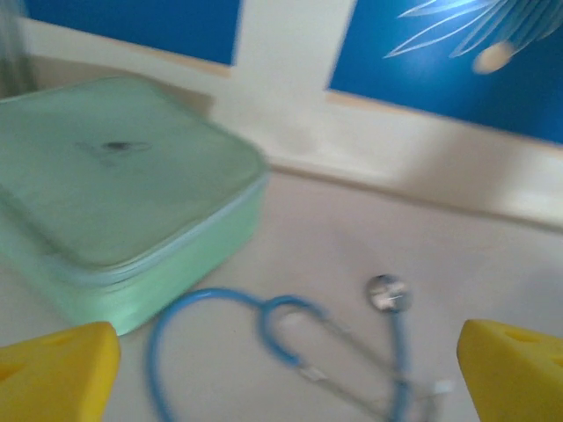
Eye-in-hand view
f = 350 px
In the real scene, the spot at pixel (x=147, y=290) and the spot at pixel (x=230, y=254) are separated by 108 millimeters, point to point.
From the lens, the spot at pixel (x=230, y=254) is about 382 millimeters away.
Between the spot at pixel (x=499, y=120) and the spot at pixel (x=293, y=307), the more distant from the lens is the spot at pixel (x=499, y=120).
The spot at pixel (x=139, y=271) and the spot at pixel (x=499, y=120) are 499 millimeters apart.
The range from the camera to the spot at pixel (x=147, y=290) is 292 millimeters.
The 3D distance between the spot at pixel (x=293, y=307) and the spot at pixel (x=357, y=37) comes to 324 millimeters.
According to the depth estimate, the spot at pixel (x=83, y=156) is 312 millimeters from the camera.
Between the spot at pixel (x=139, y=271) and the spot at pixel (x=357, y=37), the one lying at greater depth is the spot at pixel (x=357, y=37).
